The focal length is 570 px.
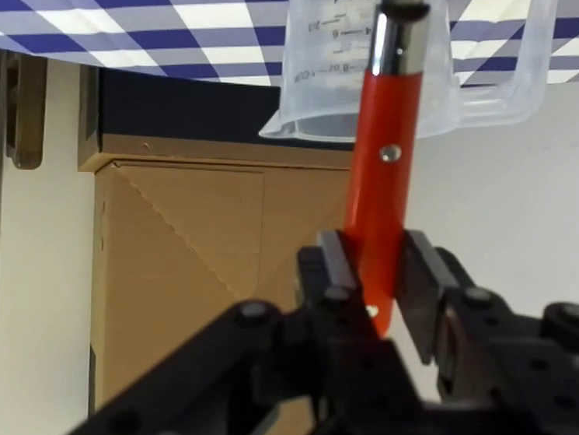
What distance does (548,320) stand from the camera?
123 mm

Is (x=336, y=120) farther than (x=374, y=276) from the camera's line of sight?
Yes

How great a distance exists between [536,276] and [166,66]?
0.618 m

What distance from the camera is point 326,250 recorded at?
0.157 meters

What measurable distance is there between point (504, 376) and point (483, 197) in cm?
85.8

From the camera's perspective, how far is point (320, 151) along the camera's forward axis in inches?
45.05

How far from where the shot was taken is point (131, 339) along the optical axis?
1.025 meters

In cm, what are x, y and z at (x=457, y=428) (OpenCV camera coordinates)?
(2.7, 3.4, 9.4)

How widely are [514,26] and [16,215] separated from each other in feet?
3.236

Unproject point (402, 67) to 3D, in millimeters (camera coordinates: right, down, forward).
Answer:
(27, -36, 136)

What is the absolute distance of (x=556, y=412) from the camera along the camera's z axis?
0.297 ft

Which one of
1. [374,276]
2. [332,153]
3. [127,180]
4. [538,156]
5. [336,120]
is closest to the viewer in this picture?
[374,276]

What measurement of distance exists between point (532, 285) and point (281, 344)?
31.69 inches

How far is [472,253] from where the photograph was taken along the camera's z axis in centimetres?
93.8

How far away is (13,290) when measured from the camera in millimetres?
1091

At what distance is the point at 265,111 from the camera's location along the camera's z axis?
1.052 m

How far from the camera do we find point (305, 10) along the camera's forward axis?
0.817ft

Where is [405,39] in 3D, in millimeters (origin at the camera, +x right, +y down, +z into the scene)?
(27, -41, 132)

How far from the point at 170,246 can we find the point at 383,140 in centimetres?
93.1

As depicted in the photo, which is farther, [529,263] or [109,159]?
[109,159]

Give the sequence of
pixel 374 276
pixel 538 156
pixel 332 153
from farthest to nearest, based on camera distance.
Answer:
pixel 332 153, pixel 538 156, pixel 374 276

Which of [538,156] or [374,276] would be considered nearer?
[374,276]

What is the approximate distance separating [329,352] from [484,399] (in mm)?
29
